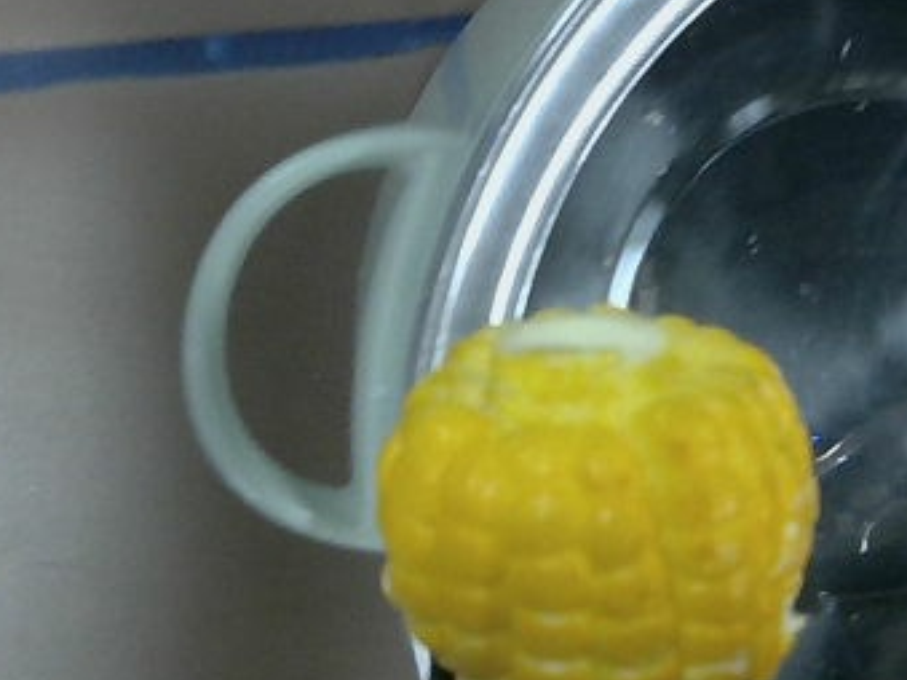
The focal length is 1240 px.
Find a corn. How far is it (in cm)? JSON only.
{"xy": [600, 491], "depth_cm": 12.2}
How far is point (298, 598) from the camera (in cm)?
32.9
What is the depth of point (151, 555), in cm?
33.0
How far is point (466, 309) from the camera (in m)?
0.190
